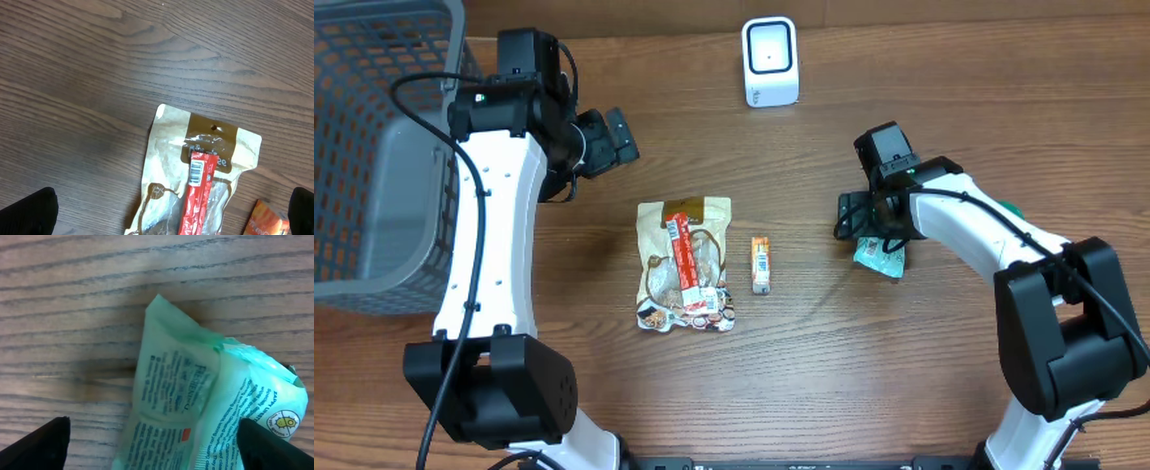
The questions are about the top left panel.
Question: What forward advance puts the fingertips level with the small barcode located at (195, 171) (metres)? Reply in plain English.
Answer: Counting only the direction the gripper points, the small barcode located at (195, 171) is ahead of the jaw tips by 0.14 m.

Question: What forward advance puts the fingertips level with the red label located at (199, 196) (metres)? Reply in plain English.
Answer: Counting only the direction the gripper points, the red label located at (199, 196) is ahead of the jaw tips by 0.13 m.

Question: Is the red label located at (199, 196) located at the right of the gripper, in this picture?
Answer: Yep

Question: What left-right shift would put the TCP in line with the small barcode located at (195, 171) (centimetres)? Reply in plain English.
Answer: To be in line with the small barcode located at (195, 171), the fingertips should slide 3 cm to the right.

